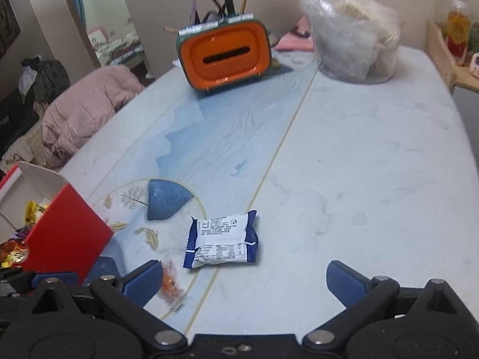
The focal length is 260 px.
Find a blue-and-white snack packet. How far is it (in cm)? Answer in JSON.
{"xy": [223, 239], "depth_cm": 27.6}
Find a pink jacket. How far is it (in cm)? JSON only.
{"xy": [88, 105], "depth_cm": 89.1}
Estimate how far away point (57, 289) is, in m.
0.07
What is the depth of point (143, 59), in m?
2.77
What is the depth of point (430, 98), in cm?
39.3
